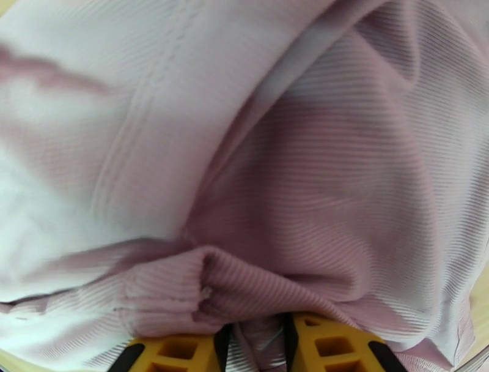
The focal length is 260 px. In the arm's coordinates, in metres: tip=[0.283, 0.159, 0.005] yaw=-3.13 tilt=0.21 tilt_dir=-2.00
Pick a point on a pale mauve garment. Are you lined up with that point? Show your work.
Pale mauve garment: pixel (214, 163)
Going straight down, the gripper lands at: (259, 321)
Offset right in the picture ≈ -0.013 m
Offset up in the picture ≈ 0.059 m
Picture right, in the arm's axes = (cos(yaw), sin(yaw)) = (cos(-3.13), sin(-3.13)) = (-1.000, -0.012)
Picture up, in the arm's axes = (-sin(yaw), cos(yaw)) = (0.012, -1.000)
Move = offset right * picture right + offset up * picture up = -0.013 * (-1.000, -0.012) + 0.059 * (0.012, -1.000) = (0.014, -0.059) m
New position = tip + move = (0.283, 0.159) + (0.014, -0.059) = (0.297, 0.100) m
Length of the move = sqrt(0.014^2 + (-0.059)^2) = 0.061 m
Lined up (within 0.02 m)? 0.061 >= 0.02, so no
